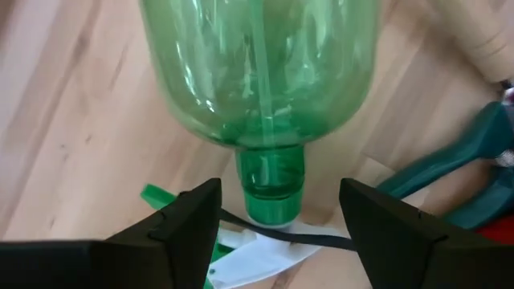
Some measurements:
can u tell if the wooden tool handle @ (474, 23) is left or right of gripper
right
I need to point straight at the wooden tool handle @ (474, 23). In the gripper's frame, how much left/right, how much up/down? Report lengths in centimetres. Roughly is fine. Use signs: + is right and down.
(9, -7)
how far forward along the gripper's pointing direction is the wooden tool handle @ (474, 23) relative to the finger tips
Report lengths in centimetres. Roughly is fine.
4
